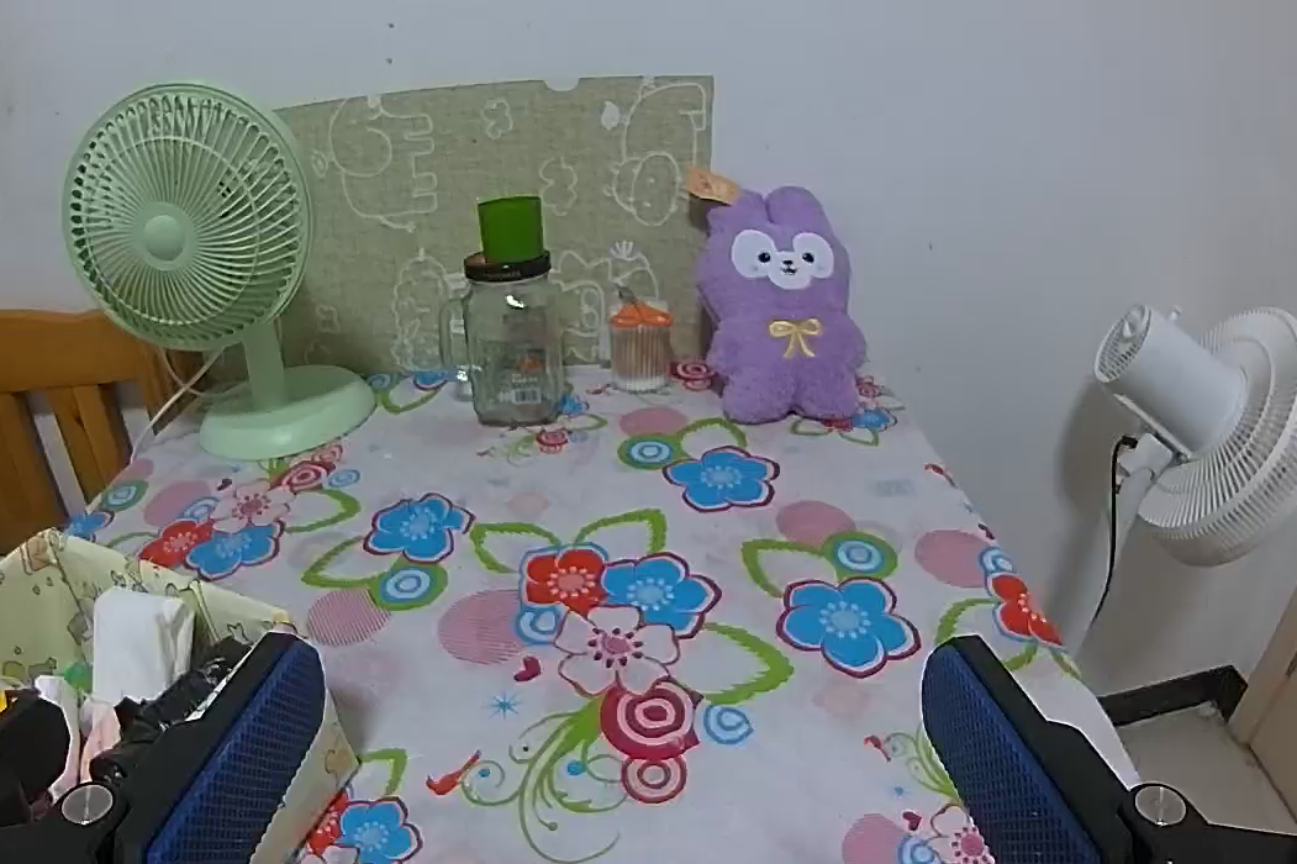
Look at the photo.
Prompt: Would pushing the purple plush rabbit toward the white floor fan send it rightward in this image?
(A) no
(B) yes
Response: (B) yes

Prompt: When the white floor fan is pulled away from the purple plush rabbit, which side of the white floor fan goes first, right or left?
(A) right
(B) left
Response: (A) right

